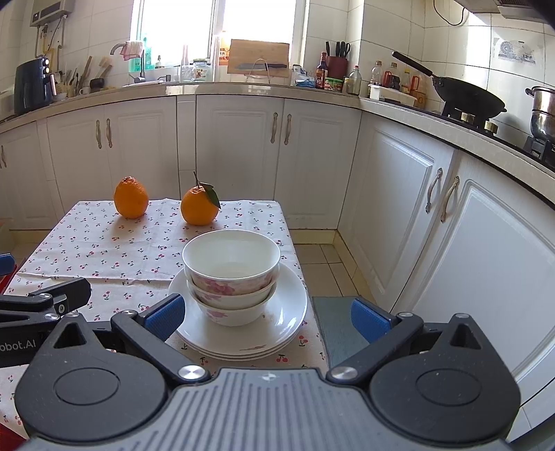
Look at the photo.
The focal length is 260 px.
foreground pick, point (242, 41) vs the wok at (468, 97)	the wok at (468, 97)
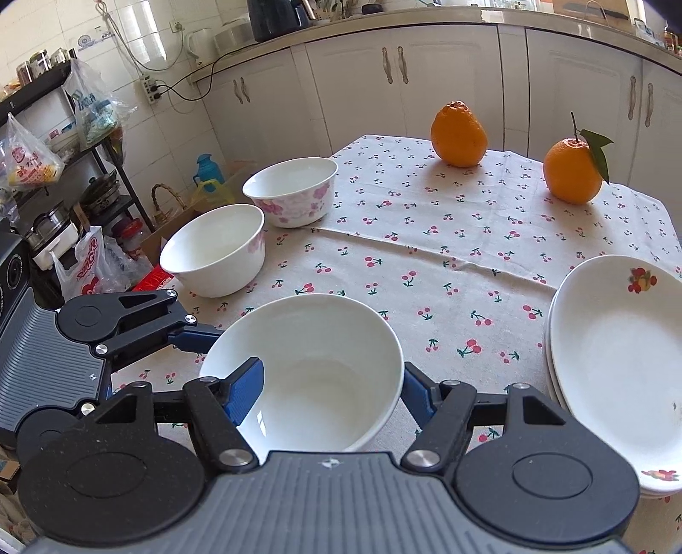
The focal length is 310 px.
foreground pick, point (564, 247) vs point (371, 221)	point (564, 247)
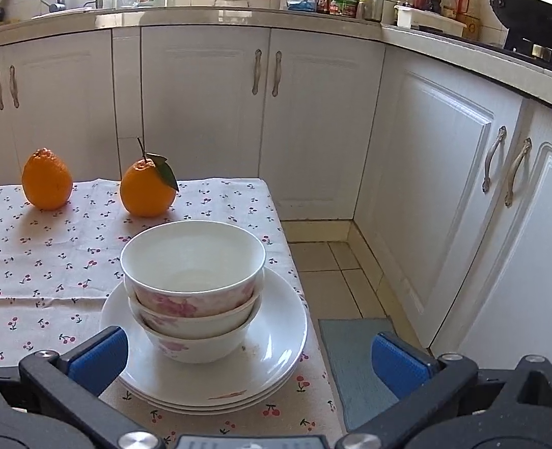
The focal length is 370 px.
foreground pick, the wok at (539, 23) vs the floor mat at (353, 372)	the wok
